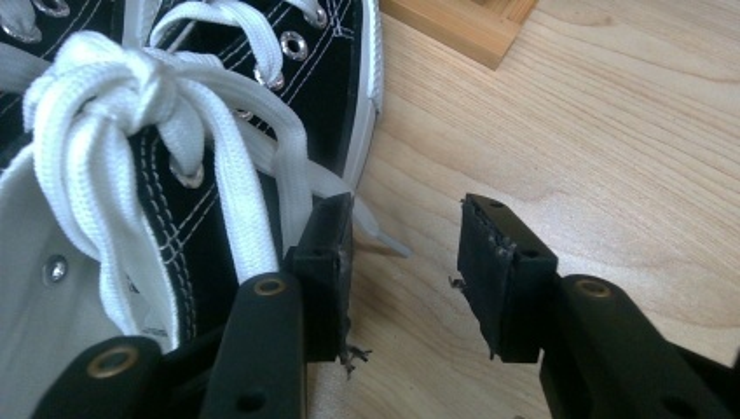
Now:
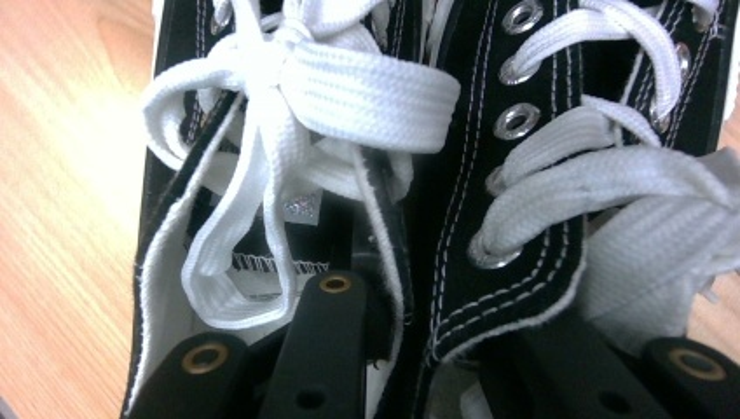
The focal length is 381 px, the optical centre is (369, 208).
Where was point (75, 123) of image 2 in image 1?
out of view
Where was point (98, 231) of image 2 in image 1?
out of view
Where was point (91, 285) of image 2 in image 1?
out of view
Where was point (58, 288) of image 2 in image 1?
out of view
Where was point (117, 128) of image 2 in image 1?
out of view
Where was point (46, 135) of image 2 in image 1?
out of view
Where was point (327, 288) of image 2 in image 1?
on the gripper
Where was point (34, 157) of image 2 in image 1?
out of view
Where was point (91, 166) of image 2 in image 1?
out of view
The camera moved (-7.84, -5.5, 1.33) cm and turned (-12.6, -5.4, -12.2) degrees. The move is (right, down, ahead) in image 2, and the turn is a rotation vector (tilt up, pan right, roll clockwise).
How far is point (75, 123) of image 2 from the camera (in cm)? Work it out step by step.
In image 1: out of view, so can't triangulate
Depth ≈ 15.3 cm
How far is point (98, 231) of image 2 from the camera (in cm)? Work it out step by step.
In image 1: out of view, so can't triangulate
Depth ≈ 14.9 cm
